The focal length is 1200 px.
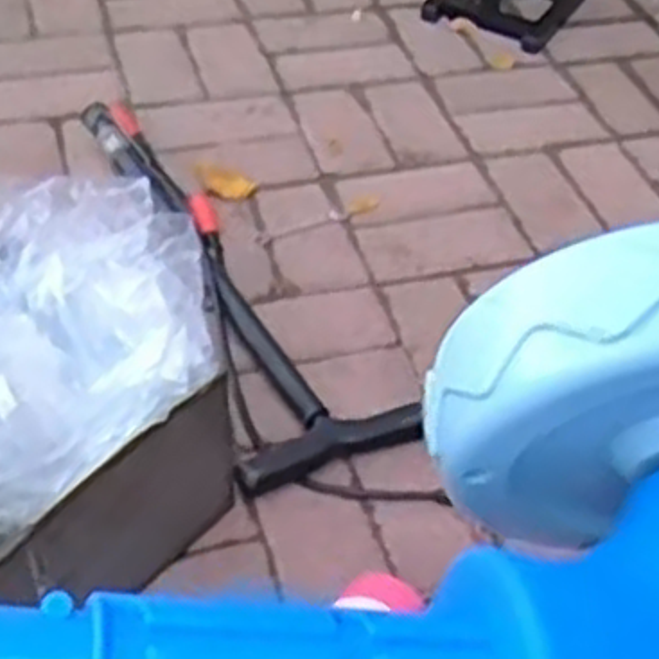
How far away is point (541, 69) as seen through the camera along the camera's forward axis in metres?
1.65

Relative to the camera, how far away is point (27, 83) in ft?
5.01

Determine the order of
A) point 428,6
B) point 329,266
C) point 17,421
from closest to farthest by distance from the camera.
point 17,421, point 329,266, point 428,6

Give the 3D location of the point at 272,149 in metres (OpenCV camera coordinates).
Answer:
(-0.069, -0.219, 1.469)

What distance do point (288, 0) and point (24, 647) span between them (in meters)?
1.58

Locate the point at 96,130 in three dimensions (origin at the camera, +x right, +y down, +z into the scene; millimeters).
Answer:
(-274, -235, 1426)

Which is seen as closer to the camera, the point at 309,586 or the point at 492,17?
the point at 309,586

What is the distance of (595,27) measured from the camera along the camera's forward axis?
1.75 meters

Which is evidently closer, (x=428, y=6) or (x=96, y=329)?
(x=96, y=329)

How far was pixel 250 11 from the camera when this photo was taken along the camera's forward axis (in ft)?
5.59

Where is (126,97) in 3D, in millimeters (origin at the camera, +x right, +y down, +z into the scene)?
(-257, -295, 1539)

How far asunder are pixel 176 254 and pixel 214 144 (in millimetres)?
503

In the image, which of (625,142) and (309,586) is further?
(625,142)

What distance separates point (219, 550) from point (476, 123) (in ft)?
2.35

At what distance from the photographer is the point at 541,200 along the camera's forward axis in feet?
4.73

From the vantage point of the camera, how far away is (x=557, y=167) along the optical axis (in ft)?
4.91

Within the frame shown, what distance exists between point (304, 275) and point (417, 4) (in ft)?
1.96

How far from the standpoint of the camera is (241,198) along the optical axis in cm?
139.2

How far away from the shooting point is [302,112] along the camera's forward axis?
5.035ft

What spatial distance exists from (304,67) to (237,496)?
73.2 cm

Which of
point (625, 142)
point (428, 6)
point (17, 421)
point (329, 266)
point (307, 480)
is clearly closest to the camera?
point (17, 421)

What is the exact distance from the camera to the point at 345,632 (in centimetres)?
25.7

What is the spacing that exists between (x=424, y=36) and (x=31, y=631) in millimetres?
1521
